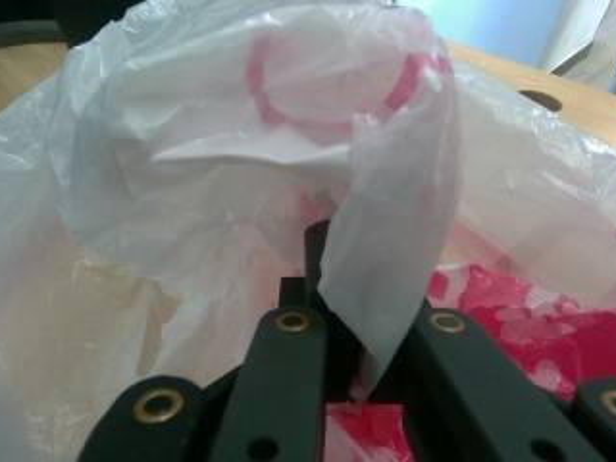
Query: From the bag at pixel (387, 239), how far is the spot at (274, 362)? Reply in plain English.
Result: The straight-line distance between the bag at pixel (387, 239) and the spot at (274, 362) is 2.8 cm.
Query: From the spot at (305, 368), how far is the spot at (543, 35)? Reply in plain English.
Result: The straight-line distance between the spot at (305, 368) and the spot at (543, 35) is 192.5 cm.
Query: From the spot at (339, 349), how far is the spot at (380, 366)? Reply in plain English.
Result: The straight-line distance between the spot at (339, 349) and the spot at (380, 366) is 0.9 cm.
